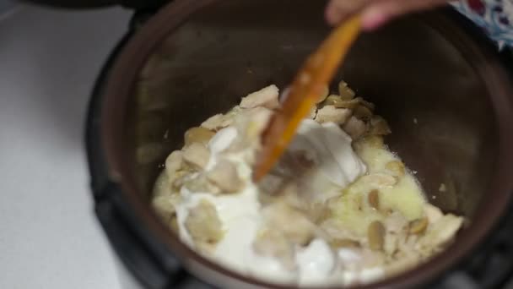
Q1. Less than 0.4 m between the lens and the chicken piece at (289, 223)?
A1. no

Q2. Say which is more distant from the camera: the wooden spoon or the point at (302, 173).
A2. the point at (302, 173)

Q3. How far into the scene is the point at (310, 152), counting from the camera?
A3. 0.712 m

Q4. What's the depth to the point at (110, 224)?
A4. 0.595 m

Q5. camera to the point at (393, 5) distance pls
A5. 0.605 m

Q6. Length of the straight line joining the point at (310, 152) and the chicken piece at (289, 223)?
A6. 0.077 m

